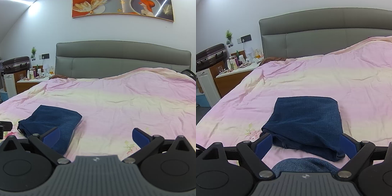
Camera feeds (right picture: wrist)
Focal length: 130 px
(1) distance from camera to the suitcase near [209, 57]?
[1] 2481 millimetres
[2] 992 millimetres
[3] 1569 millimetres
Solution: [3] 1569 millimetres
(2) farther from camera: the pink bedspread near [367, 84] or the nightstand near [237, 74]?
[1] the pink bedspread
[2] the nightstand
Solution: [2] the nightstand
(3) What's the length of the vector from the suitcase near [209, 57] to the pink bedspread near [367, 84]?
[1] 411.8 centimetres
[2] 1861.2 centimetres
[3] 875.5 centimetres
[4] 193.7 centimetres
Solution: [4] 193.7 centimetres
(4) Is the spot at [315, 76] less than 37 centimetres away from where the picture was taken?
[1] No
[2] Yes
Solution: [1] No
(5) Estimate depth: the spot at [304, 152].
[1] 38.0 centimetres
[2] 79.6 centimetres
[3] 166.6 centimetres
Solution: [1] 38.0 centimetres
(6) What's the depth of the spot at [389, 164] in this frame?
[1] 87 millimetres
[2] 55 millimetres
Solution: [2] 55 millimetres
